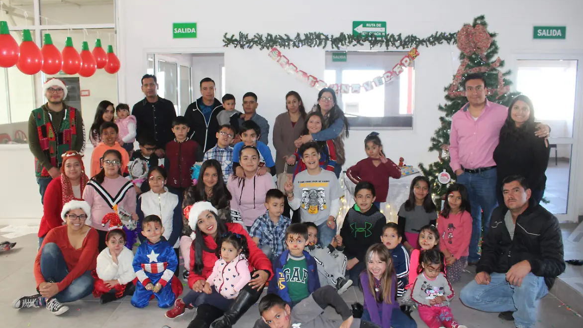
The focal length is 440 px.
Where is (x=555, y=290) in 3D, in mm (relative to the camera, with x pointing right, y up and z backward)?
(2110, -1012, -3508)

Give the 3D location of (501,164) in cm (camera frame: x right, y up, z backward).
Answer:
(180, -1, -378)

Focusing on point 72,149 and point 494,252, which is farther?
point 72,149

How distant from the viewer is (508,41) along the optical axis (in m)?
5.53

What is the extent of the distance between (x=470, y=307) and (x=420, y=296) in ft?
1.64

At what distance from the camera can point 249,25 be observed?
5589mm

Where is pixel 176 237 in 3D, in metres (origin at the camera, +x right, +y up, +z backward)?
(-1.01, -0.65, -3.87)

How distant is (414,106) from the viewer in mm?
5716

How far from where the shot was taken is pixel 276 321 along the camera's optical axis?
8.45 ft

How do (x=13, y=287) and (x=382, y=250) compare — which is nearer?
(x=382, y=250)

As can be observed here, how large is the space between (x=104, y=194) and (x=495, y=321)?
10.7 ft

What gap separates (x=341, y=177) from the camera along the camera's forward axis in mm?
5478

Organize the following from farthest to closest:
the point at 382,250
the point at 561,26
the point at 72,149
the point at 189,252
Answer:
1. the point at 561,26
2. the point at 72,149
3. the point at 189,252
4. the point at 382,250

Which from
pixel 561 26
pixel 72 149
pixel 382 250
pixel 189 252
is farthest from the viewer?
pixel 561 26

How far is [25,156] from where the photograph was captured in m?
5.93

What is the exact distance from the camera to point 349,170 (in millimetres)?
4361

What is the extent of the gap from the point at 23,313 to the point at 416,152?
15.1 feet

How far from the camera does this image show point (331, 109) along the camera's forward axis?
438 centimetres

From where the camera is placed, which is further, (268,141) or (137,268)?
(268,141)

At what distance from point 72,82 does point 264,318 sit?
17.2 feet

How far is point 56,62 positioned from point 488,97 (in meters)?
4.40

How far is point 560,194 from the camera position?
689 centimetres

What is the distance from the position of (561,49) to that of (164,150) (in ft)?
16.4
